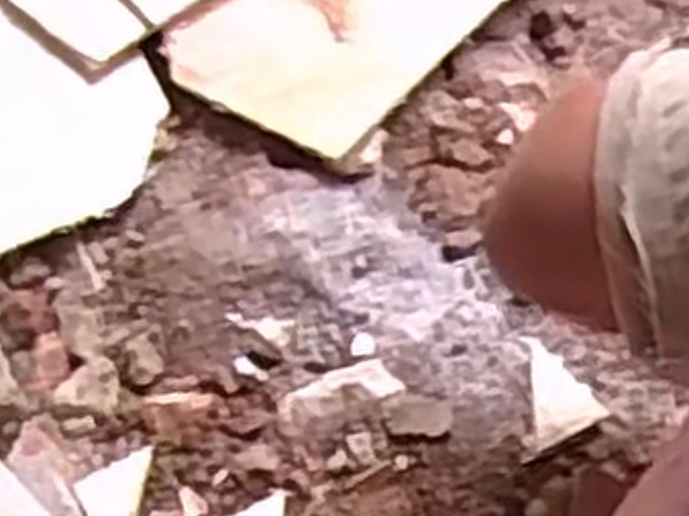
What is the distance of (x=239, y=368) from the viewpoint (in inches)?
27.57

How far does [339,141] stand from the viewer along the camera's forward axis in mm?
767

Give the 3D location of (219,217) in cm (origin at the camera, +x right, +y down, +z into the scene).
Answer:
(-6.5, -2.1, 74.6)

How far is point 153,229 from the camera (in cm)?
75.0

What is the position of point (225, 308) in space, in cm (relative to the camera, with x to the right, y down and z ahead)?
(-6.0, 2.6, 72.2)

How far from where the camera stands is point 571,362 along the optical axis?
713 millimetres

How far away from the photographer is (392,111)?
783mm

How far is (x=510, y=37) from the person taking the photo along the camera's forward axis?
2.754ft

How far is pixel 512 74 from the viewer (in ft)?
2.689

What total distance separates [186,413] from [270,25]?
0.780 ft

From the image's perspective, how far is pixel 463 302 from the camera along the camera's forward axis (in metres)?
0.726

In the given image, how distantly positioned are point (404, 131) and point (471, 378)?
6.20 inches

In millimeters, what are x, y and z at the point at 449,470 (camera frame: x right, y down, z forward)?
(49, 99, 667)

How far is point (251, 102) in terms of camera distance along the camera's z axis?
77.5cm

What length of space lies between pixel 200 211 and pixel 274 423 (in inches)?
5.13

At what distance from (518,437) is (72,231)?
257 millimetres

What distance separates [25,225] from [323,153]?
0.531 feet

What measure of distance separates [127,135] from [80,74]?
0.050 meters
